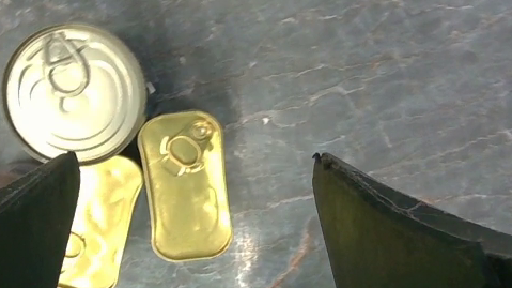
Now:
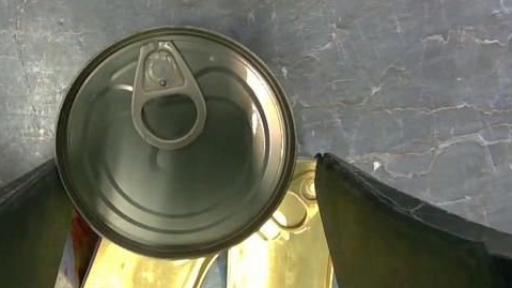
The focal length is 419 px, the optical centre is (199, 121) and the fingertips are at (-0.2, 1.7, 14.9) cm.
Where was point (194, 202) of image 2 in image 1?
[92, 129]
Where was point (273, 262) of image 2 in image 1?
[182, 192]
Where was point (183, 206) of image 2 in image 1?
[85, 132]
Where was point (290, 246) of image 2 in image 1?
[193, 179]
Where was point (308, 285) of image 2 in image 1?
[211, 207]
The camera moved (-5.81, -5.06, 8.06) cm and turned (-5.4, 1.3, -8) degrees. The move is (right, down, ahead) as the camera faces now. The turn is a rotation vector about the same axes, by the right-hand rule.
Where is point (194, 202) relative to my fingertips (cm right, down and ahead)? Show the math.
In image 1: (92, 129)
Lens distortion: small
Without the rotation = (92, 129) rotated by (5.4, -1.3, 8) degrees = (84, 74)
Parallax in y = 74 - 202 = -128 px
Pixels from centre = 74 - 121 = -47 px
Depth = (focal length * move down - pixels from centre * move ahead) / parallax = (419 * (-5.06) - (-47) * 8.06) / (-128) = (-2120.14 - (-378.82)) / (-128) = -1741.32 / (-128) = 13.6 cm
Right of the camera = (x - centre x) * depth / focal length = (194 - 199) * 13.6 / 419 = -0.2 cm
Down from the camera = (y - centre y) * depth / focal length = (202 - 121) * 13.6 / 419 = 2.6 cm
From the fingertips = (right, down, depth) - fingertips = (-0.2, 2.6, 13.6) - (-0.2, 1.7, 14.9) = (0.0, 0.9, -1.3) cm
If I closed now, would that point be between the fingertips? yes
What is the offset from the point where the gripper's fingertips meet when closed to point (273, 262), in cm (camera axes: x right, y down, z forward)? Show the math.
In image 1: (182, 192)
Lens distortion: small
Without the rotation = (182, 192) rotated by (5.4, -1.3, 8) degrees = (166, 148)
Parallax in y = 148 - 262 = -114 px
Pixels from centre = 148 - 121 = 27 px
Depth = (focal length * move down - pixels from centre * move ahead) / parallax = (419 * (-5.06) - 27 * 8.06) / (-114) = (-2120.14 - 217.62) / (-114) = -2337.76 / (-114) = 20.5 cm
Right of the camera = (x - centre x) * depth / focal length = (273 - 199) * 20.5 / 419 = 3.6 cm
Down from the camera = (y - centre y) * depth / focal length = (262 - 121) * 20.5 / 419 = 6.9 cm
From the fingertips = (right, down, depth) - fingertips = (3.6, 6.9, 20.5) - (-0.2, 1.7, 14.9) = (3.8, 5.2, 5.6) cm
If I closed now, would that point be between the fingertips? no
